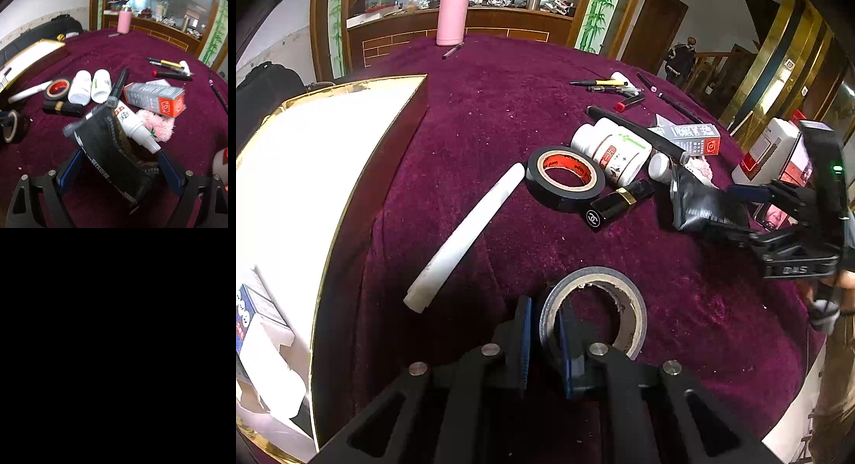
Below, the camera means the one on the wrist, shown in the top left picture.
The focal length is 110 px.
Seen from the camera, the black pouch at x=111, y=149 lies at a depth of 10.6 cm.
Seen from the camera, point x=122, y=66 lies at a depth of 25.4 cm.
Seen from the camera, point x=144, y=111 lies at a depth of 15.1 cm.
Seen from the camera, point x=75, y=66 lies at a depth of 24.8 cm.
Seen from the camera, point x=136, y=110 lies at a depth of 17.6 cm.
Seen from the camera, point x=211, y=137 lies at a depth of 15.3 cm.
